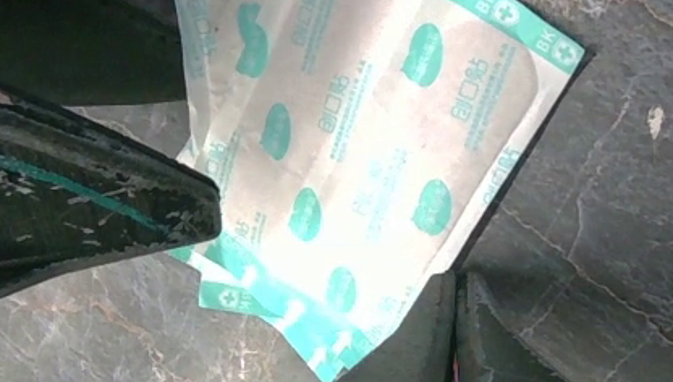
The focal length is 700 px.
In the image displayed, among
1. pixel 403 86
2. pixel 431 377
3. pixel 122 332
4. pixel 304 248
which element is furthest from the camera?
pixel 122 332

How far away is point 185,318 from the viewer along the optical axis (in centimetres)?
19.4

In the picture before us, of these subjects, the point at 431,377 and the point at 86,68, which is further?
the point at 86,68

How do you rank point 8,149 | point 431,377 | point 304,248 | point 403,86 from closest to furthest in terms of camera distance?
point 431,377 < point 8,149 < point 403,86 < point 304,248

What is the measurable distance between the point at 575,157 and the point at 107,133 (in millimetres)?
84

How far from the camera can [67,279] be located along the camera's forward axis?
0.701 ft

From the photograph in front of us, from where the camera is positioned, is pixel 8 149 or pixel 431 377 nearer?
pixel 431 377

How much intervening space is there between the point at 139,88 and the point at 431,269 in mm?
78

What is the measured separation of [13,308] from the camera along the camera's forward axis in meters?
0.228

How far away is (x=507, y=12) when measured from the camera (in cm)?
13.3

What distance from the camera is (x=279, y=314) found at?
17.7cm

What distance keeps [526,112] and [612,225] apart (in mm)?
28

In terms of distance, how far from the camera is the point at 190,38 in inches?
6.60

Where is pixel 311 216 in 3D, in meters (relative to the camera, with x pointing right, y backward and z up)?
(-0.005, -0.165, -0.006)

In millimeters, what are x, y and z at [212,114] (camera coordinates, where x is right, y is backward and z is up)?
(-28, -174, 18)

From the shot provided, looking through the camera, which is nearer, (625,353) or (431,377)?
(431,377)

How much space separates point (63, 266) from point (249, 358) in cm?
6.4

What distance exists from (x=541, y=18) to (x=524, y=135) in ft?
0.075

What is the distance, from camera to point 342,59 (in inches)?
5.99

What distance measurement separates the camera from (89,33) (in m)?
0.158

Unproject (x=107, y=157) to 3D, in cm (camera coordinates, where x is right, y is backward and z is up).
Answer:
(-3.6, -12.1, 0.5)

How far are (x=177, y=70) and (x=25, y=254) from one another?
5.7 cm

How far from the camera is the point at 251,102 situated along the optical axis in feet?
0.548
